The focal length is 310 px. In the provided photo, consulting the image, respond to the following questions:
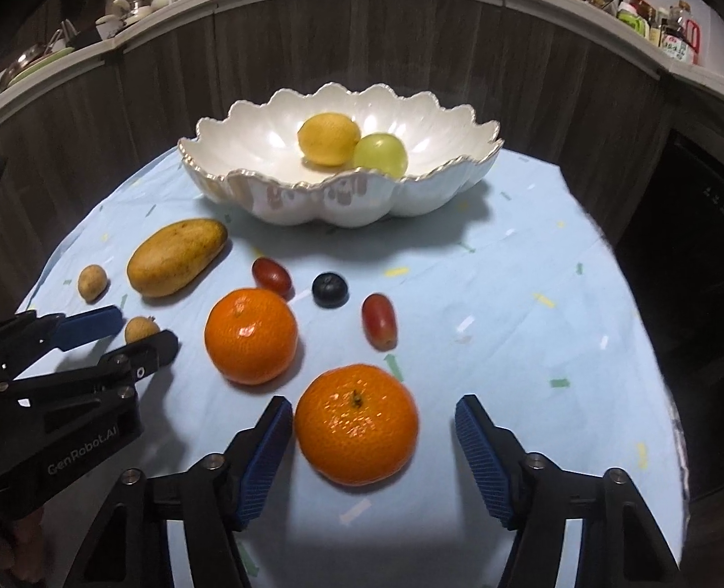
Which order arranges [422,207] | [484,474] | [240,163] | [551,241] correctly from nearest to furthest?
[484,474], [422,207], [551,241], [240,163]

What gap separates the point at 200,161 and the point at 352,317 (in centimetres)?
19.2

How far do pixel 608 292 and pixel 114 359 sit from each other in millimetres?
303

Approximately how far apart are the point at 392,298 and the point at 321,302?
0.041m

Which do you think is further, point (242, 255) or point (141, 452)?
point (242, 255)

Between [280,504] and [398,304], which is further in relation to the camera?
[398,304]

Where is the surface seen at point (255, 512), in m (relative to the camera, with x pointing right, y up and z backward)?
(-0.031, -0.061, -0.067)

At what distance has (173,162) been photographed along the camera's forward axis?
33.5 cm

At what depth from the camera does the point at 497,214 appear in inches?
9.71

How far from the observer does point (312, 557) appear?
3.31 inches

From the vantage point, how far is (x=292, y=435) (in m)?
0.121

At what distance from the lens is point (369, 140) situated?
23.8cm

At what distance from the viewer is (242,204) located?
180mm

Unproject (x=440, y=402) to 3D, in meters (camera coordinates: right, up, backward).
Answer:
(0.036, -0.050, -0.133)

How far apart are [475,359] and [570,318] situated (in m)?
0.079

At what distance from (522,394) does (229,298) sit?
149 mm

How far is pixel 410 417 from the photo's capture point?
0.100 m

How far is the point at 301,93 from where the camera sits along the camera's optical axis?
54.8 cm

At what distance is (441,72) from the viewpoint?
46.1cm

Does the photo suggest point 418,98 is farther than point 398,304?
Yes

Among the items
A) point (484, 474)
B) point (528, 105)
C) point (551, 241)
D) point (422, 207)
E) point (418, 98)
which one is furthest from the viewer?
point (528, 105)

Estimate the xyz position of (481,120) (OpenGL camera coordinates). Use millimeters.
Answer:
(234, 356, -513)

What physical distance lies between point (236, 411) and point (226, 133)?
0.284 meters
